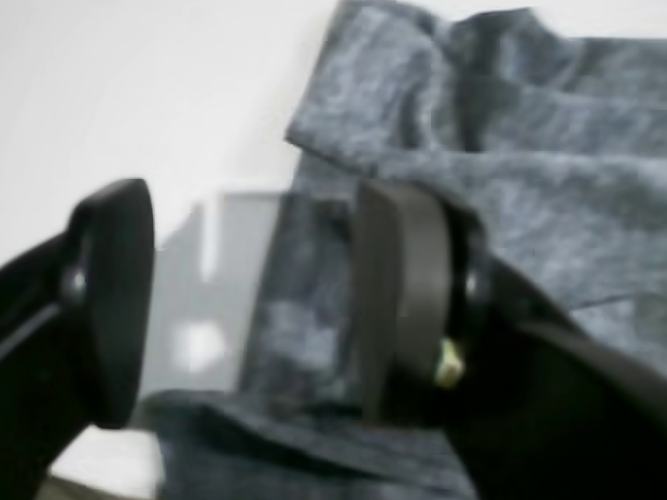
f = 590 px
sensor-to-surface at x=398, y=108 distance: 0.253 meters.
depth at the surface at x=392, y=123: 0.251 meters.
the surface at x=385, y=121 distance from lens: 0.251 meters.
